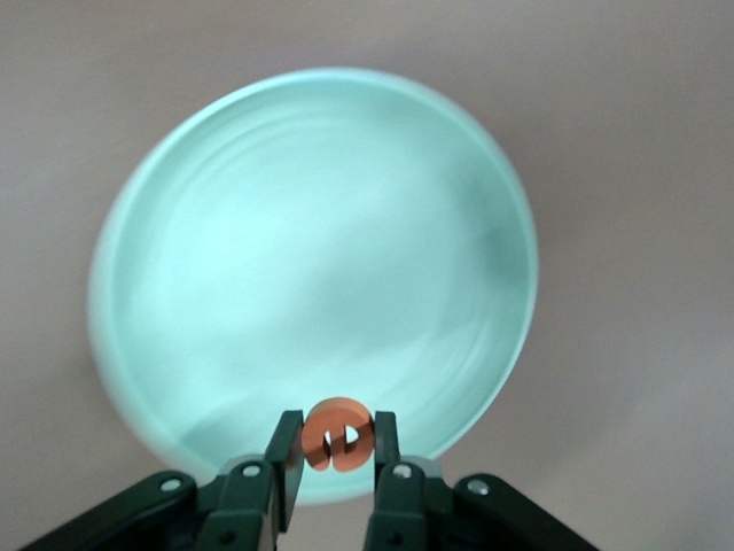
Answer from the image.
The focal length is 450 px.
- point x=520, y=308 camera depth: 9.0 in
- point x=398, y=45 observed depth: 8.0 in
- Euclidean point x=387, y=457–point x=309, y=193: 4.8 in
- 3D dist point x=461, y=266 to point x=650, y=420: 7.9 in
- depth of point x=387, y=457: 5.0 in
